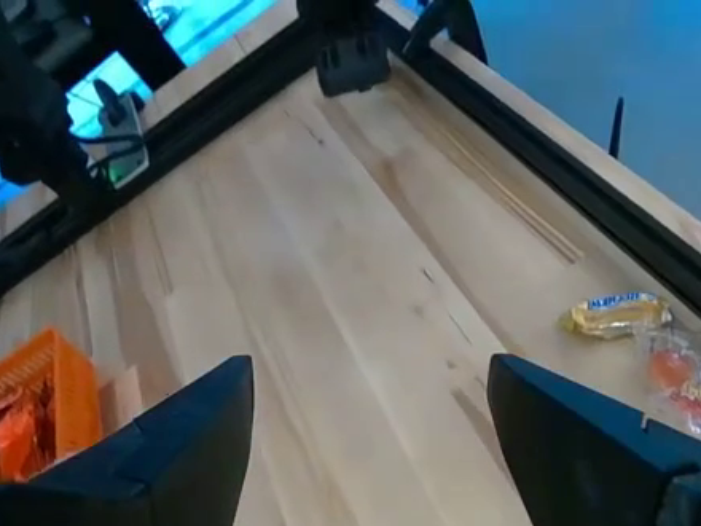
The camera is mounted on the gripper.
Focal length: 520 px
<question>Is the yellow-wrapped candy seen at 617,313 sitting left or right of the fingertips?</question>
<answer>right</answer>
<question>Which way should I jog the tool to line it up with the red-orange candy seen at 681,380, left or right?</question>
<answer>right</answer>
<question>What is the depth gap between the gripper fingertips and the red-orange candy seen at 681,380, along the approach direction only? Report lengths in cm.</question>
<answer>13.9</answer>
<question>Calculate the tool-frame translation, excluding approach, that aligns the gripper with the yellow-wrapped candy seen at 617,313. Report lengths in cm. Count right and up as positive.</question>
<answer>15.3, -6.2</answer>
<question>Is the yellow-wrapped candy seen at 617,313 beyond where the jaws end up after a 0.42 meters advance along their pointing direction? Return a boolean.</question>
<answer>False</answer>
